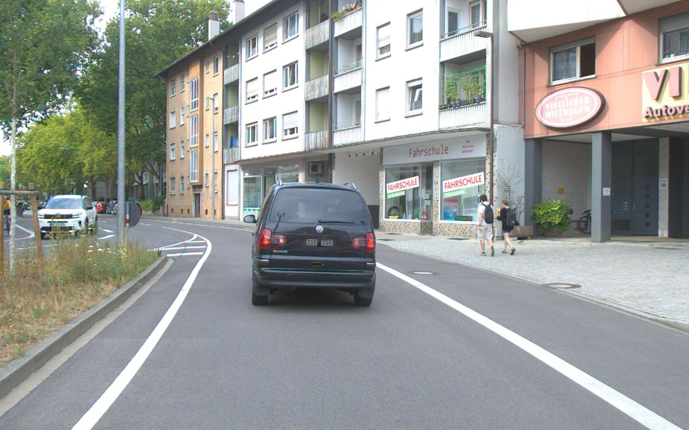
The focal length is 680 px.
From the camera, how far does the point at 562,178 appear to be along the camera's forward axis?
26210 millimetres

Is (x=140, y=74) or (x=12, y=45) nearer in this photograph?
(x=12, y=45)

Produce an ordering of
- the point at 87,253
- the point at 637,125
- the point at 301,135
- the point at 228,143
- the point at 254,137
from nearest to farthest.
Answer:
the point at 87,253
the point at 637,125
the point at 301,135
the point at 254,137
the point at 228,143

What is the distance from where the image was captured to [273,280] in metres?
8.64

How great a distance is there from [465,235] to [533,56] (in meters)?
6.87

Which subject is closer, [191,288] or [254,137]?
[191,288]

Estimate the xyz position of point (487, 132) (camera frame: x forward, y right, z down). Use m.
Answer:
(25.00, 5.30, -2.93)

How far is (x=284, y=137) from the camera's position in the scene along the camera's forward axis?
41.0 meters

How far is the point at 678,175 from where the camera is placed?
2411 centimetres

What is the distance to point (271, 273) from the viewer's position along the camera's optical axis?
868 cm

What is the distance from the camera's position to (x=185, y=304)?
940 cm

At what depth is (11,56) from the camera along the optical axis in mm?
11135

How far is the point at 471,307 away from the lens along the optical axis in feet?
33.0

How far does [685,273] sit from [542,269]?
3026 mm

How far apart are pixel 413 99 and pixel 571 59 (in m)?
7.84

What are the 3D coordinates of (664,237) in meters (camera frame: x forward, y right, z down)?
(23.30, 11.10, 0.75)

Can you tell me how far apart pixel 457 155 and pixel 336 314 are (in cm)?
1860

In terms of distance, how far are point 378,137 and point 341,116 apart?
22.1ft

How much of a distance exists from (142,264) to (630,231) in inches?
772

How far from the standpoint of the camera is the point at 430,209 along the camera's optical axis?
96.8 feet

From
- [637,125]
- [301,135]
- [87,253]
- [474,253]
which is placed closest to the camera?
[87,253]

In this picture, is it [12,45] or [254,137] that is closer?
[12,45]

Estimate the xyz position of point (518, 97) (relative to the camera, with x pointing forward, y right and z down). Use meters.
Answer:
(25.30, 6.57, -4.23)
